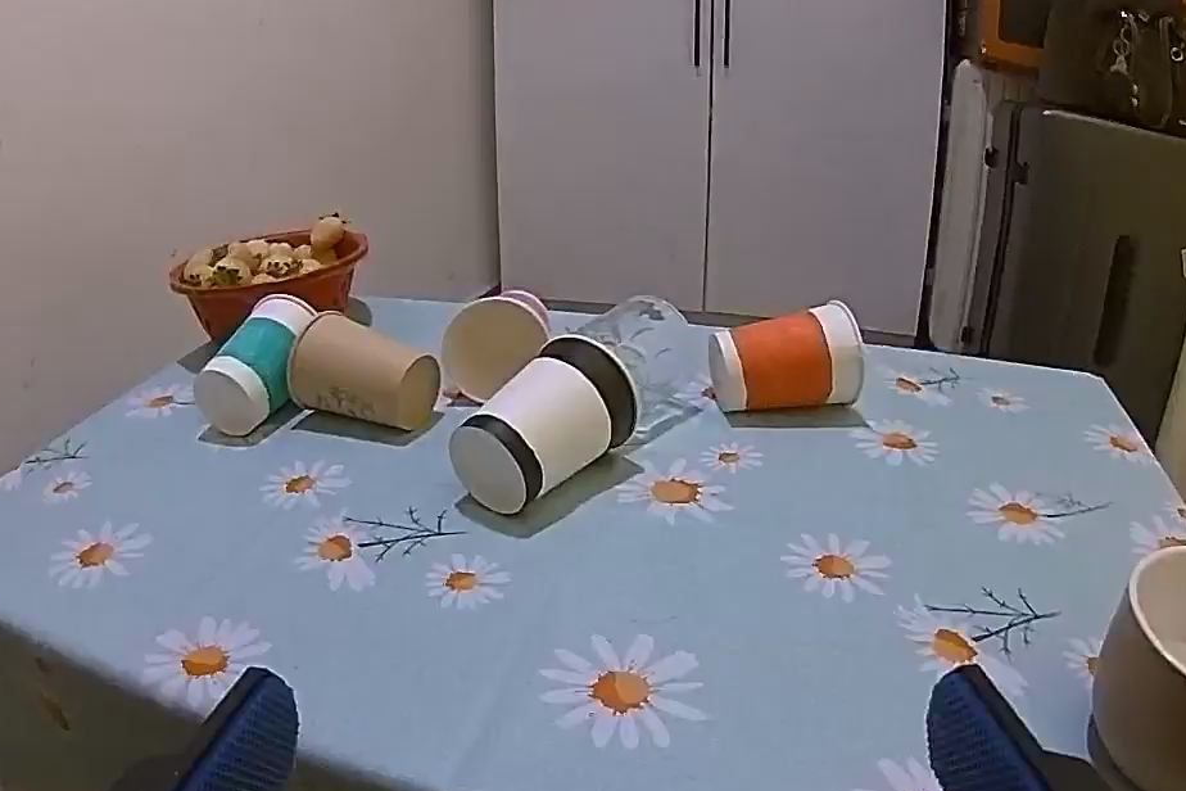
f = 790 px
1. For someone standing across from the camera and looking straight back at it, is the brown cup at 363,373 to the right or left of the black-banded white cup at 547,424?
Right
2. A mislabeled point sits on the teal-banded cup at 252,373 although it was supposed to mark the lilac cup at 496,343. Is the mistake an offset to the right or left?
Left
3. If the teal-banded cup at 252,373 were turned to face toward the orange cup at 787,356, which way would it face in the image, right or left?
Right
